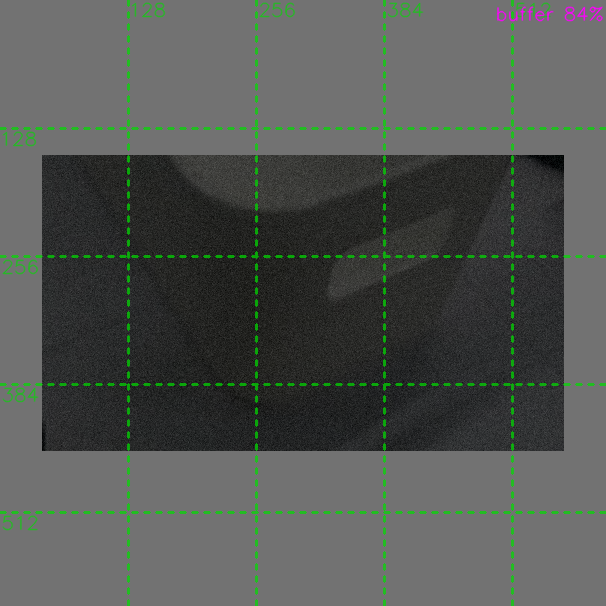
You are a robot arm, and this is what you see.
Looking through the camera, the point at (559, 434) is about 22 cm away.
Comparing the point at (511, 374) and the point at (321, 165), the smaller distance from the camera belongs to the point at (511, 374).
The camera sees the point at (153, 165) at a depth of 17 cm.
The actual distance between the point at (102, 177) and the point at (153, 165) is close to 9 cm.
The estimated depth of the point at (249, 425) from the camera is 21 cm.
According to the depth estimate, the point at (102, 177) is 25 cm from the camera.
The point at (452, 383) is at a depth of 23 cm.
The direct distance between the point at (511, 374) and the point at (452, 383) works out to 2 cm.
